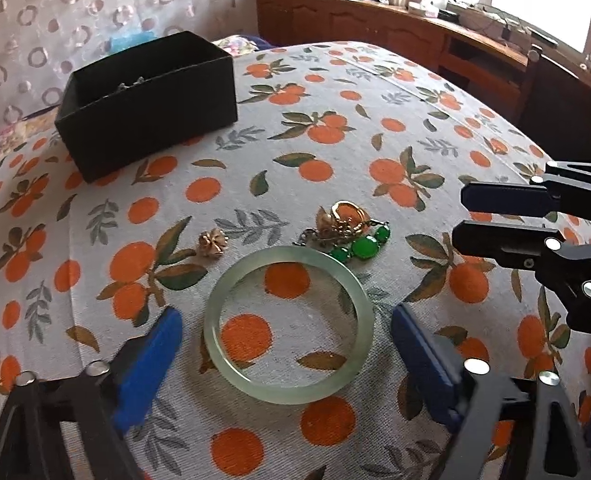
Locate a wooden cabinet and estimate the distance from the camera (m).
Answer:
(429, 36), 0.934 m

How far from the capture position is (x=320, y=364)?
0.11 m

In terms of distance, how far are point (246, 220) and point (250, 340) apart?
66mm

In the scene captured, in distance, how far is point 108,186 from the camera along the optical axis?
16.7 cm

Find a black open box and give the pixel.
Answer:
(147, 102)

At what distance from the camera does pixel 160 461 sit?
0.08m

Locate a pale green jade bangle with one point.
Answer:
[288, 390]

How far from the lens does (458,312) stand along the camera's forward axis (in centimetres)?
12.5

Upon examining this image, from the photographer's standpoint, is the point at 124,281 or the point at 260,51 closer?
the point at 124,281

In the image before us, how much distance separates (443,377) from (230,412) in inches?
3.11

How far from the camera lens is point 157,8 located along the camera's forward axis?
1.29m

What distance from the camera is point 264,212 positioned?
0.16m

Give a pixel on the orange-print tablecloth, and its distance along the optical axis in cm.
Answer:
[382,107], 23.5 cm

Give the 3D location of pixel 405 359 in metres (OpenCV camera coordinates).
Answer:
(0.041, 0.045, 0.096)

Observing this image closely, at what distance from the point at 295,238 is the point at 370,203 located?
0.05 metres

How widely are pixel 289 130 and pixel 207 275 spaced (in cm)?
12.7

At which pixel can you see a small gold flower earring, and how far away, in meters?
(213,241), 0.139 meters

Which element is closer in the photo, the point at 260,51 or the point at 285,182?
the point at 285,182

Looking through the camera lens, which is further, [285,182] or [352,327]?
[285,182]

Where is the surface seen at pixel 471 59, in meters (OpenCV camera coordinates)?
(0.757, -0.758, 0.884)

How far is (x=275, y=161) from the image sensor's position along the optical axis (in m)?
0.18

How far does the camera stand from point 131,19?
4.085ft
